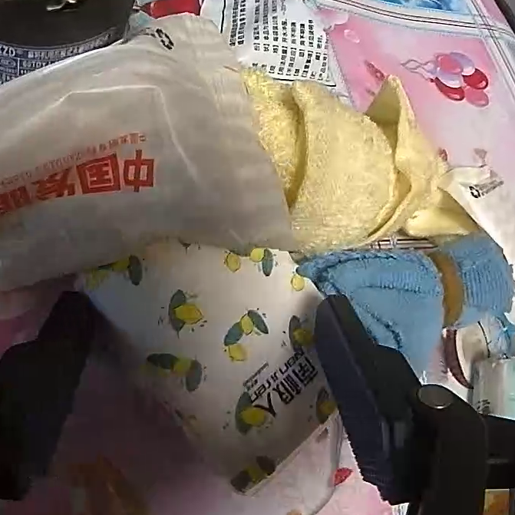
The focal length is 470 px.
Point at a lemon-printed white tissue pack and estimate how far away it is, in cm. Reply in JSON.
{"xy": [239, 342], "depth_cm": 11.1}
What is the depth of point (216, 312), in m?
0.112
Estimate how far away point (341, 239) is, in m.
0.129
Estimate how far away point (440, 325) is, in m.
0.134
